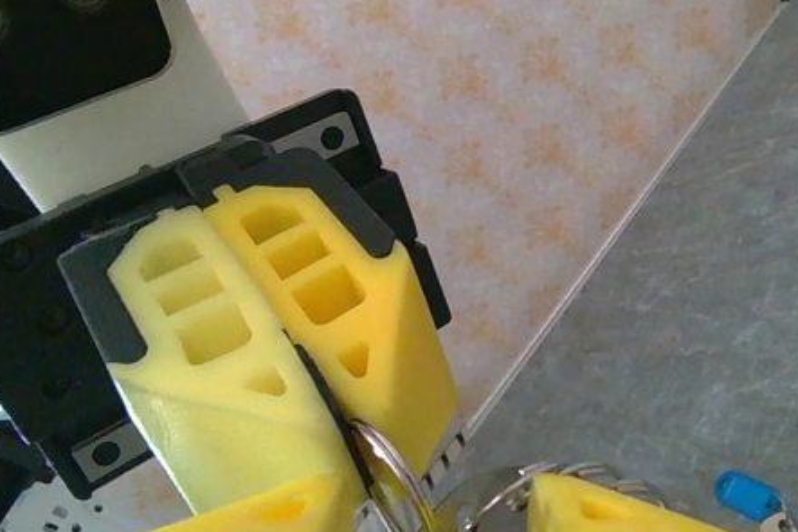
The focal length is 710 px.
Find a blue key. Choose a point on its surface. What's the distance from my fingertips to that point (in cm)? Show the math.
Where the fingertips would meet: pixel (444, 506), depth ≈ 9.3 cm
Blue key: pixel (741, 491), depth ≈ 42.5 cm
Ahead = object depth − fingertip depth = 42.5 − 9.3 = 33.2 cm
Right of the fingertips ≈ 18.2 cm
Down from the fingertips ≈ 11.7 cm
Distance = √(ahead² + right² + down²) = √(33.2² + 18.2² + 11.7²) = 39.6 cm
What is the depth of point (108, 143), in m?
0.148
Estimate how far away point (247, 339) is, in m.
0.108
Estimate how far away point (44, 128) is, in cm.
13.9
